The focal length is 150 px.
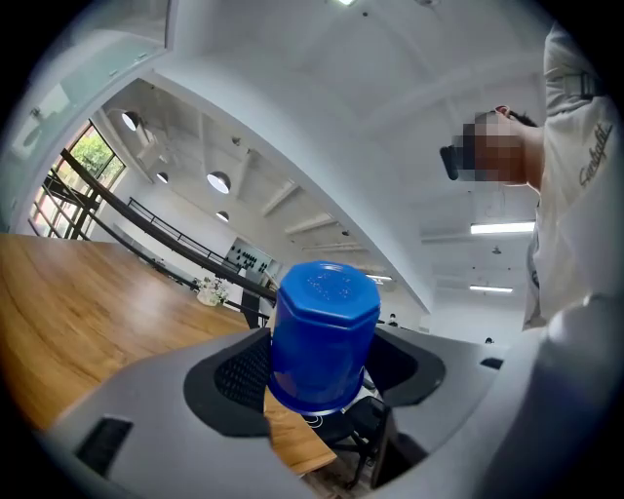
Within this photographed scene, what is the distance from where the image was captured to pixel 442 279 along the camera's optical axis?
392.5 cm

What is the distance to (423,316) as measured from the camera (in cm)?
416.7

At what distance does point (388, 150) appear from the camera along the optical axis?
6.818 feet

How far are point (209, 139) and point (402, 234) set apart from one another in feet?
18.14

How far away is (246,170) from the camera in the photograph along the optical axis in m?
3.90

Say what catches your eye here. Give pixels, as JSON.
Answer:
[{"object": "cup", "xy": [321, 331]}]

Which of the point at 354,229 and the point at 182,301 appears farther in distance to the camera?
the point at 354,229

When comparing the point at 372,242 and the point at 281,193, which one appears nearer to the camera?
the point at 372,242

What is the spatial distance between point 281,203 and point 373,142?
12.654ft

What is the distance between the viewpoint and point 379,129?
1835 millimetres

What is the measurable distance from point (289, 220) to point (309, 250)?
1931mm

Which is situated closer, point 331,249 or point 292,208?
point 292,208

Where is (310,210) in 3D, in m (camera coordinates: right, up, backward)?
(-0.094, 1.370, -4.782)

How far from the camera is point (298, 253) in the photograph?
317.03 inches

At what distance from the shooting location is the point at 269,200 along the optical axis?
211.21 inches

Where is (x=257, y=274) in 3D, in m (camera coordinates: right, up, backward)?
(-3.074, -1.288, -7.828)

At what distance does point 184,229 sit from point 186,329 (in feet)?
22.46

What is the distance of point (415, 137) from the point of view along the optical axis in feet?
5.46
